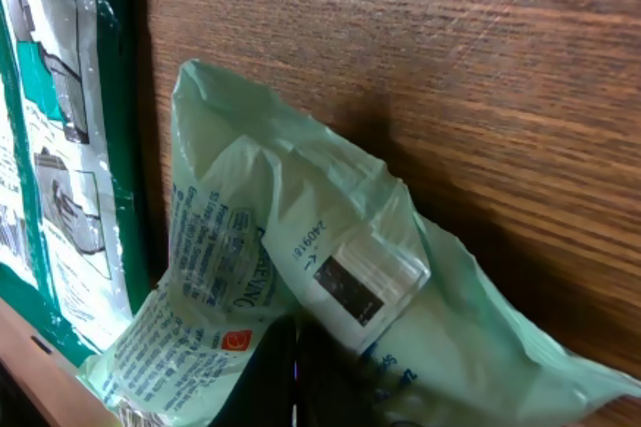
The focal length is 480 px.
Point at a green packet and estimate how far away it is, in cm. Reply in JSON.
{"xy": [304, 236], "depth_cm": 7.6}
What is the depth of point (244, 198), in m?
0.082
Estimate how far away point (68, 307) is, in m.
0.194
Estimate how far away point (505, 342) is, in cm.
6.8
